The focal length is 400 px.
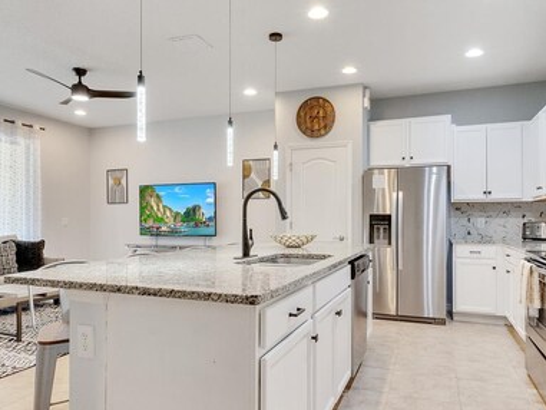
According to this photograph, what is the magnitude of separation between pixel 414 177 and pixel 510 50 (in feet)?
4.87

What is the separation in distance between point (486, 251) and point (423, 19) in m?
2.61

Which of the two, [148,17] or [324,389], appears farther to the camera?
[148,17]

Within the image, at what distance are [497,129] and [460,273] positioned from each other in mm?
1679

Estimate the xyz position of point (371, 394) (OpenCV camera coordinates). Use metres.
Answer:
(0.66, 1.27, 2.67)

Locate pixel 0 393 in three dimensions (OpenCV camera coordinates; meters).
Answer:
(-1.86, 1.29, 2.73)

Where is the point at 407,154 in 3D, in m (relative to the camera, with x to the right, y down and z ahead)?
(1.60, -0.60, 4.83)

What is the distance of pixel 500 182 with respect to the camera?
15.1 feet

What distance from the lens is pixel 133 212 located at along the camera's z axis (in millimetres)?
6933

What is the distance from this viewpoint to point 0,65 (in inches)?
166

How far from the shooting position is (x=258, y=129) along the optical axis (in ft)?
20.1

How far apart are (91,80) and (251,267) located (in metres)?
3.78

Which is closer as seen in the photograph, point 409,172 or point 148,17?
point 148,17

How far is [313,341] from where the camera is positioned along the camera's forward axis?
1.85 m

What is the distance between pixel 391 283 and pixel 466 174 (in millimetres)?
1536

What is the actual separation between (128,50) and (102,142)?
3684 millimetres

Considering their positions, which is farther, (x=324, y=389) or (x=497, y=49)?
(x=497, y=49)

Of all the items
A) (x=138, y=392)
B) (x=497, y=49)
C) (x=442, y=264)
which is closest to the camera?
(x=138, y=392)

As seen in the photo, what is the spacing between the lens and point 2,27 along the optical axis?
3.39 m

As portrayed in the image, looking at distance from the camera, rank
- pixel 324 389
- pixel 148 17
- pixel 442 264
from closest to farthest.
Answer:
1. pixel 324 389
2. pixel 148 17
3. pixel 442 264

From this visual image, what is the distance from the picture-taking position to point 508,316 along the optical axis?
415 centimetres

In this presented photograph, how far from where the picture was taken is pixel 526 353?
303 cm

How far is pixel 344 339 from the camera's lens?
98.0 inches
